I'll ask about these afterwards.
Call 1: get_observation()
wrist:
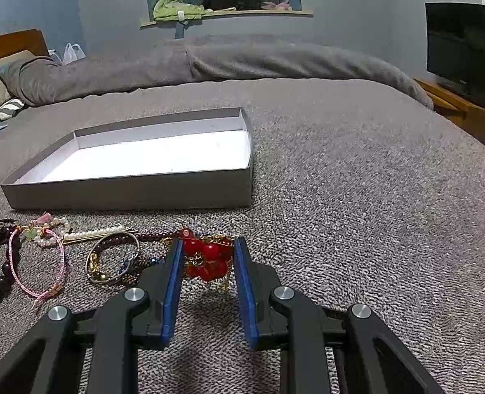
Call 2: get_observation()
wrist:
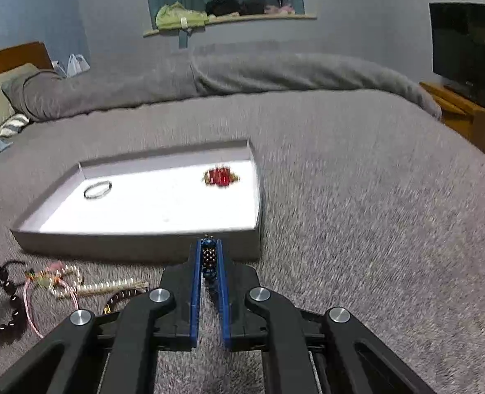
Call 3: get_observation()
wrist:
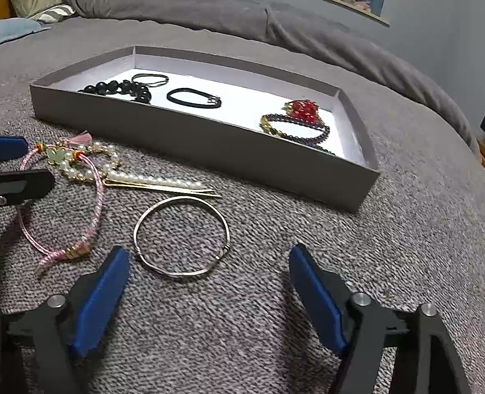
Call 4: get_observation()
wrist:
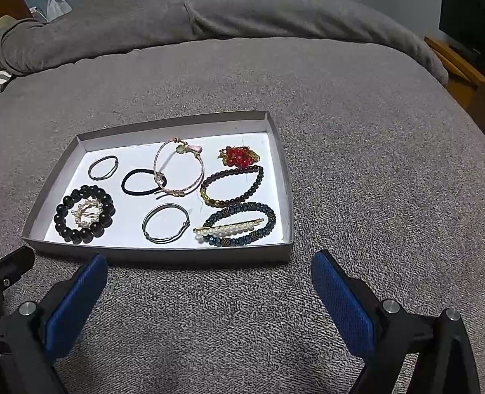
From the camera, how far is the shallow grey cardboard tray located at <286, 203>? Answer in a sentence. The image puts the shallow grey cardboard tray located at <286, 203> at a depth of 242 mm.
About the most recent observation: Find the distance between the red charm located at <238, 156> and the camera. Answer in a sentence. As far as I can tell, the red charm located at <238, 156> is 299 mm from the camera.
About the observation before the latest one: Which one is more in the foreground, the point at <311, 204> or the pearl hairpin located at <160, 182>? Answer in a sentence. Between the point at <311, 204> and the pearl hairpin located at <160, 182>, the lens is nearest to the pearl hairpin located at <160, 182>.
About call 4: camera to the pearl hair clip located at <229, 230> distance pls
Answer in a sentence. Relative to the camera, the pearl hair clip located at <229, 230> sits at a depth of 243 mm.
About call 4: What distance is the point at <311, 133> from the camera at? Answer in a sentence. The camera sees the point at <311, 133> at a depth of 334 mm.
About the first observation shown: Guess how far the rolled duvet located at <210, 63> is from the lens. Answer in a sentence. Measured from the camera, the rolled duvet located at <210, 63> is 733 mm away.
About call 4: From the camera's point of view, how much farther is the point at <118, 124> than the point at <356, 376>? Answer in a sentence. The depth of the point at <118, 124> exceeds that of the point at <356, 376> by 231 mm.
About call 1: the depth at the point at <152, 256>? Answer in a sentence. The camera sees the point at <152, 256> at a depth of 176 mm.
